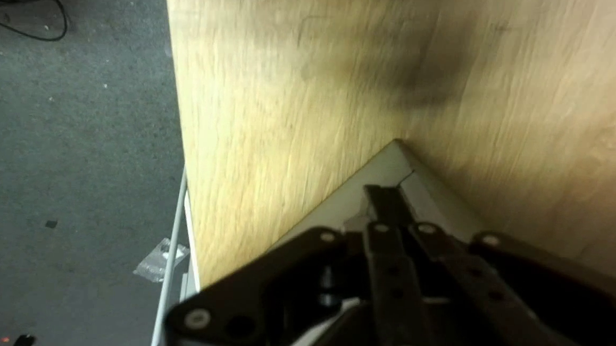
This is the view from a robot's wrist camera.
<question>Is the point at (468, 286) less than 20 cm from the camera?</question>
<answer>yes</answer>
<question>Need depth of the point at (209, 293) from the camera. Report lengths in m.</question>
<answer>Its depth is about 0.097 m.</answer>
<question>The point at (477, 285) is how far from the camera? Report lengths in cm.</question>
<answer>The point at (477, 285) sits about 9.5 cm away.</answer>
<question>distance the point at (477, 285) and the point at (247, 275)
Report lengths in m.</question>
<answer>~0.058 m</answer>
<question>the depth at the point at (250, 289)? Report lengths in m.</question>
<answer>It's roughly 0.099 m from the lens.</answer>
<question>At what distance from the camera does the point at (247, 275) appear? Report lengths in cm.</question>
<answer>Close to 10.4 cm.</answer>
